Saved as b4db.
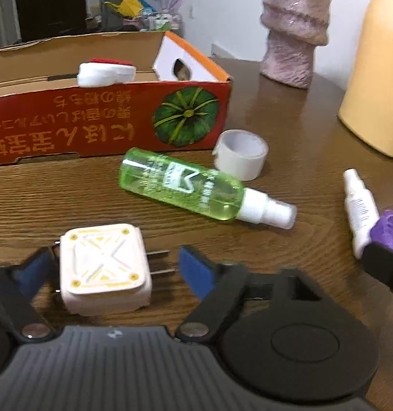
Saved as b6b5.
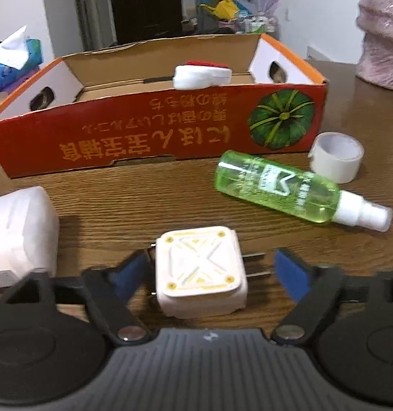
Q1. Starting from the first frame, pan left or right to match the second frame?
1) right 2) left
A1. 2

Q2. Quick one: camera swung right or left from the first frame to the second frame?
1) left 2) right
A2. 1

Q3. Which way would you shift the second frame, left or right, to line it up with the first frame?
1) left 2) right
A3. 1

